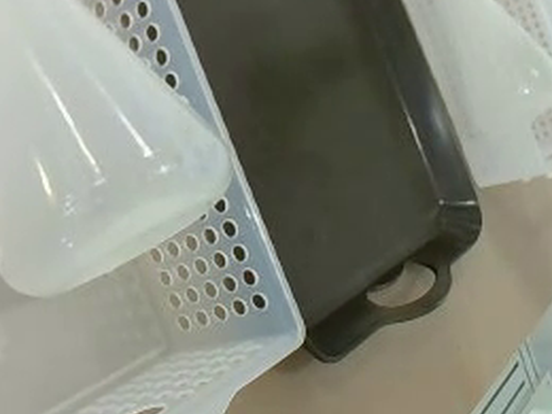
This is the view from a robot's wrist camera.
> camera to the dark brown tray located at (x=311, y=26) longer than camera to pixel (x=5, y=251)? True or false?
true
> Less than 25 centimetres between the lens and pixel (x=410, y=268)? True or false?
false
> From where this photo was taken, how far away is pixel (x=1, y=66)?
28.0 centimetres
> Work out whether pixel (x=533, y=317) or pixel (x=11, y=355) is the more distant one.
pixel (x=533, y=317)
> What distance separates the dark brown tray located at (x=311, y=26) from pixel (x=446, y=240)?
20.1 centimetres
